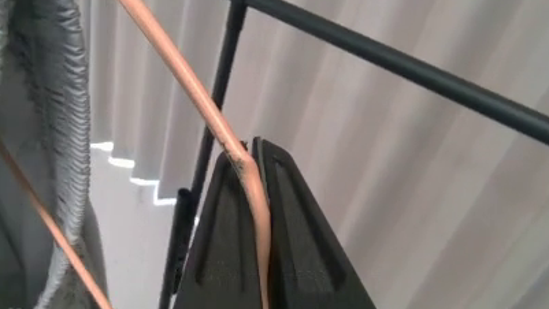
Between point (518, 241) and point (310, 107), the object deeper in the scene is point (310, 107).
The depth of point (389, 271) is 1.39 m.
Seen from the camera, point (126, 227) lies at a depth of 1.69 m.
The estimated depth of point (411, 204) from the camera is 1.29 m.
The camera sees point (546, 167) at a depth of 1.08 m.
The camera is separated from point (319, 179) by 1.43 m.
